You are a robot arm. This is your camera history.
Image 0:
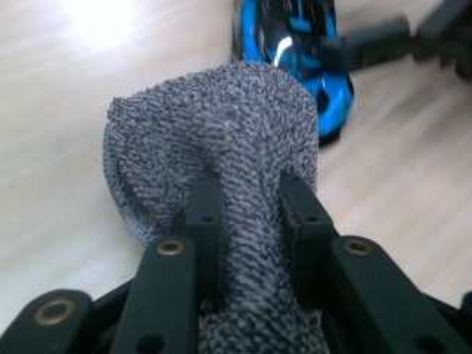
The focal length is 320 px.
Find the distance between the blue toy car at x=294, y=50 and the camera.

18.0 centimeters

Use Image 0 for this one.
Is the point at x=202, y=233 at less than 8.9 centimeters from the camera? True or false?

True

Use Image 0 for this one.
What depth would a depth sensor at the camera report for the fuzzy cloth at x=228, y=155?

8.0 centimeters

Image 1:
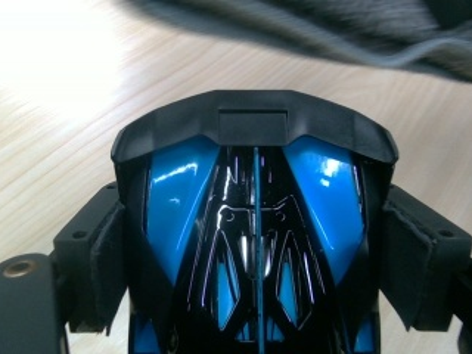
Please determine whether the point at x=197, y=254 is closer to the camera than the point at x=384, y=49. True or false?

True

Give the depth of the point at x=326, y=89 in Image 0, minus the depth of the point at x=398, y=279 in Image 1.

10.3 centimeters

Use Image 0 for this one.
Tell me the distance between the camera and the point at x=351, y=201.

17.5 centimeters

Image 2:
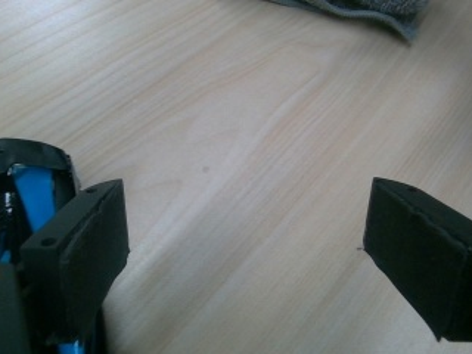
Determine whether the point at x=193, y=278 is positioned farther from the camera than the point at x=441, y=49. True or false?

False

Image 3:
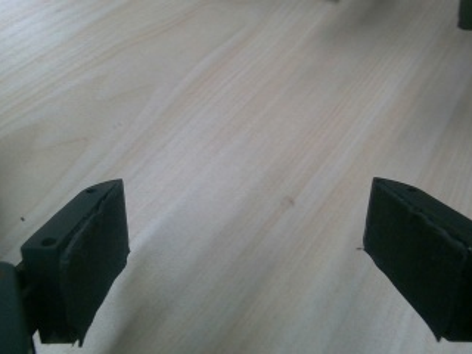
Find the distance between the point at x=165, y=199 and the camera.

13.6 centimeters

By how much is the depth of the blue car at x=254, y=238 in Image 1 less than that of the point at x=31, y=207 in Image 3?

5.1 centimeters

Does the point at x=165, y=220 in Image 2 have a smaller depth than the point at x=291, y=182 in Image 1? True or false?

False

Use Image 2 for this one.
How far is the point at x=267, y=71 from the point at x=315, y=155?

6.0 centimeters

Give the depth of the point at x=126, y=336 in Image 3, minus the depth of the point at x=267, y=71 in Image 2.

-8.2 centimeters

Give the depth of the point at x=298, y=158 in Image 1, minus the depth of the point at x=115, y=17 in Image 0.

-12.8 centimeters

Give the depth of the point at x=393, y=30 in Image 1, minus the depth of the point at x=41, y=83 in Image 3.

-3.4 centimeters

